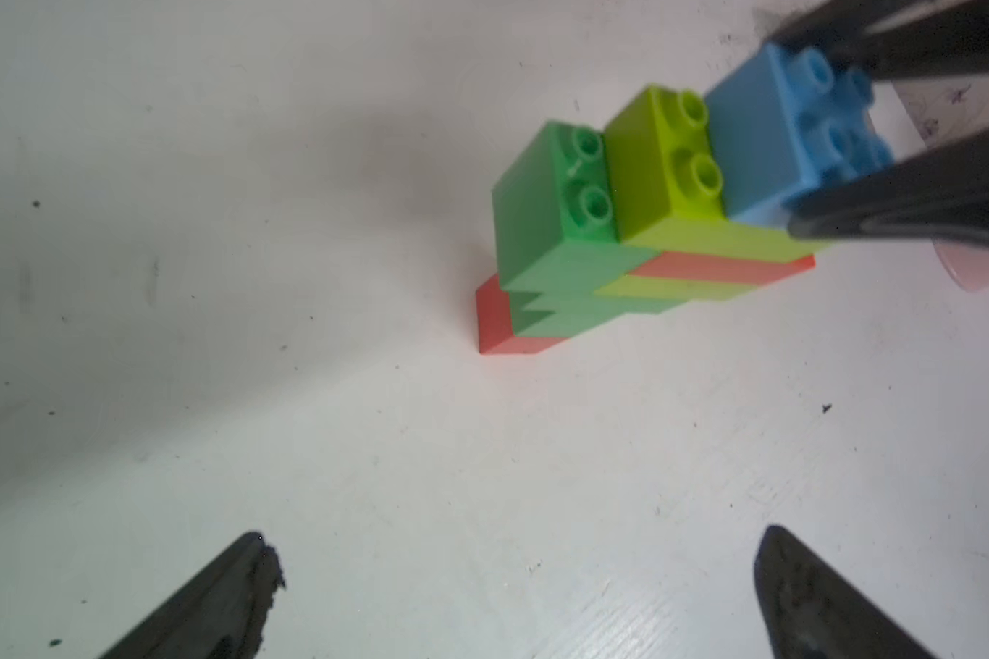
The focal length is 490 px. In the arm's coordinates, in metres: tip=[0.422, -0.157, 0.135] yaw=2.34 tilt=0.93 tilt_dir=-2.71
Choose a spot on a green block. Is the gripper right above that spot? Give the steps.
Green block: pixel (560, 253)
Spot straight below the gripper: (392, 522)
Offset right in the picture ≈ 0.013 m
Offset up in the picture ≈ 0.064 m
Picture right, in the arm's axes = (cos(yaw), sin(yaw)) = (cos(2.34), sin(2.34)) = (-0.696, 0.718)
Picture up, in the arm's axes = (-sin(yaw), cos(yaw)) = (-0.718, -0.696)
Move = offset right × picture right + offset up × picture up = 0.013 × (-0.696, 0.718) + 0.064 × (-0.718, -0.696) = (-0.055, -0.035) m
Target = tip + move = (0.422, -0.157) + (-0.055, -0.035) = (0.367, -0.192) m
Distance to move = √((-0.055)² + (-0.035)²) = 0.065 m
Lined up (within 0.02 m)? 0.065 ≥ 0.02, so no
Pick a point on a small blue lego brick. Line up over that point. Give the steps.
Small blue lego brick: pixel (793, 141)
Spot straight below the gripper: (392, 522)
Offset right in the picture ≈ 0.046 m
Offset up in the picture ≈ 0.075 m
Picture right, in the arm's axes = (cos(yaw), sin(yaw)) = (cos(2.34), sin(2.34)) = (-0.696, 0.718)
Picture up, in the arm's axes = (-sin(yaw), cos(yaw)) = (-0.718, -0.696)
Move = offset right × picture right + offset up × picture up = 0.046 × (-0.696, 0.718) + 0.075 × (-0.718, -0.696) = (-0.086, -0.019) m
Target = tip + move = (0.422, -0.157) + (-0.086, -0.019) = (0.336, -0.176) m
Distance to move = √((-0.086)² + (-0.019)²) = 0.088 m
Lined up to begin with (within 0.02 m)? 0.088 ≥ 0.02, so no
